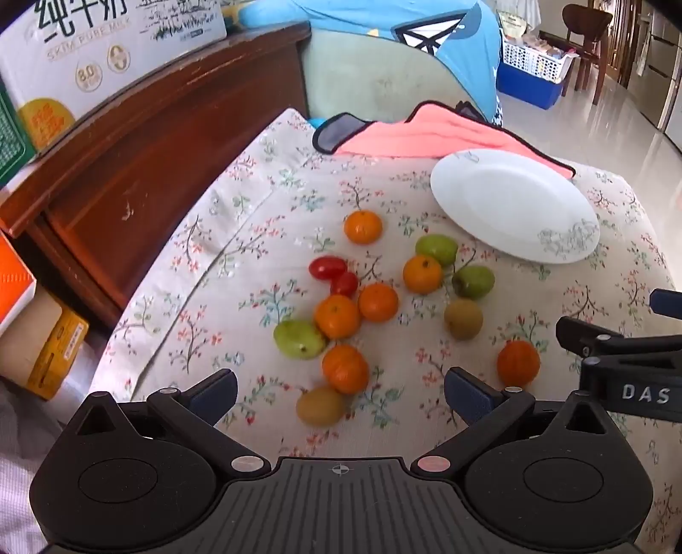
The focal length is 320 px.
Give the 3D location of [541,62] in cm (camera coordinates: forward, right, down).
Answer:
(107.2, 103.5, -121.2)

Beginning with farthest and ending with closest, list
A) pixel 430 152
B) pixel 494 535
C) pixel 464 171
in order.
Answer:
1. pixel 430 152
2. pixel 464 171
3. pixel 494 535

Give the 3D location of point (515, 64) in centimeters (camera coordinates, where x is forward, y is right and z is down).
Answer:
(120.9, 95.1, -126.1)

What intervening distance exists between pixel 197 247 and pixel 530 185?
38.2cm

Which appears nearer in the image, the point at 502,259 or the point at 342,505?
the point at 342,505

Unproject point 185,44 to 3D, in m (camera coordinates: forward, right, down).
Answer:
(0.253, -0.184, -0.294)

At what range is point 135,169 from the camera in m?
0.23

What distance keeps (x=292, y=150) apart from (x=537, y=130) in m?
1.34

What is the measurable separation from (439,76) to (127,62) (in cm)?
41.1

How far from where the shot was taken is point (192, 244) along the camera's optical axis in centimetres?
27.7

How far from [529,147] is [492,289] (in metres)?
0.27

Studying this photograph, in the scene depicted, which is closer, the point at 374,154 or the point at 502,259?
the point at 502,259

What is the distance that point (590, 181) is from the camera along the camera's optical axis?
0.34m

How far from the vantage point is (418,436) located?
0.19 meters

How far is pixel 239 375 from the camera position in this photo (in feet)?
0.73

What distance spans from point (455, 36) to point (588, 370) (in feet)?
1.50

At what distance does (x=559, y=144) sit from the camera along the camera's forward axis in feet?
3.44

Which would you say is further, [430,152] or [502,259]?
[430,152]

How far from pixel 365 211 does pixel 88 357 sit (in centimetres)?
41.5

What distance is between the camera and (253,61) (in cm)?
31.3

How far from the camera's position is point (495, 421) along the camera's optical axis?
0.07m

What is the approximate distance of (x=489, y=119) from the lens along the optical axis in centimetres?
41.7

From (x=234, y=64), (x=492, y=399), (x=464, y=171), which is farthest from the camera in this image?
(x=464, y=171)
